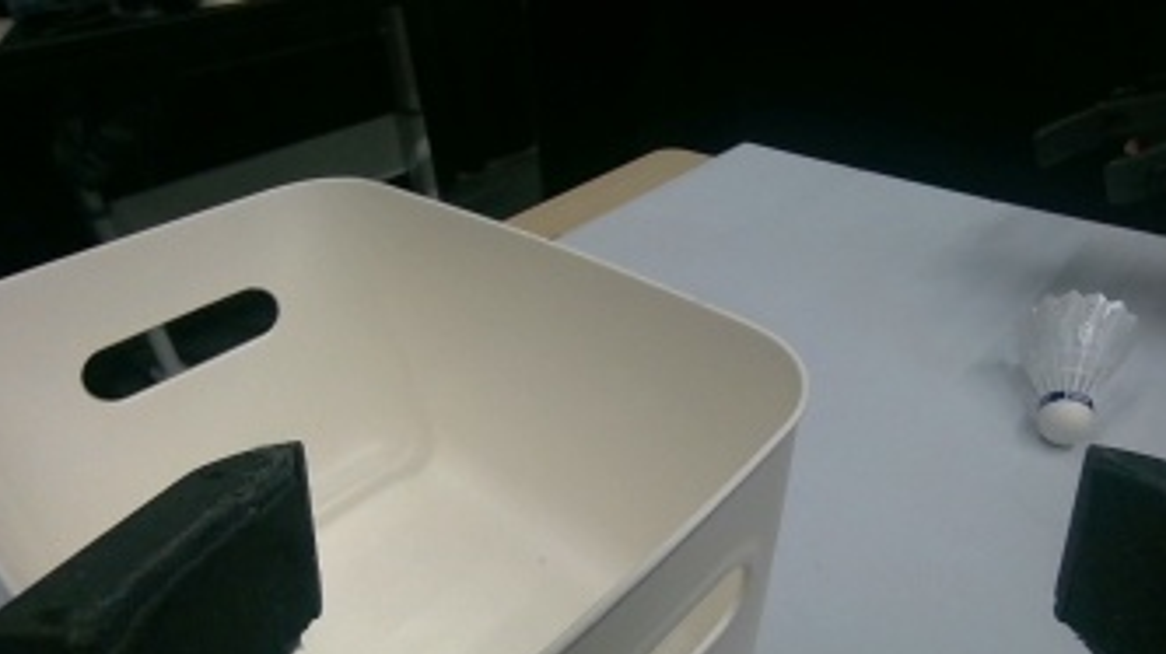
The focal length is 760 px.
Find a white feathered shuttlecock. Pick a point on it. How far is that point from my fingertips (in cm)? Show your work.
Where the fingertips would meet: pixel (684, 470), depth ≈ 11.4 cm
White feathered shuttlecock: pixel (1080, 323), depth ≈ 40.6 cm
Ahead = object depth - fingertip depth = 40.6 - 11.4 = 29.2 cm
Right of the fingertips ≈ 23.8 cm
Down from the fingertips ≈ -6.0 cm
Straight-line distance = sqrt(ahead^2 + right^2 + down^2) = sqrt(29.2^2 + 23.8^2 + (-6.0)^2) = 38.1 cm
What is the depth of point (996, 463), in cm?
39.5
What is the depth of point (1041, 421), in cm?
39.8
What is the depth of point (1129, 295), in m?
0.52
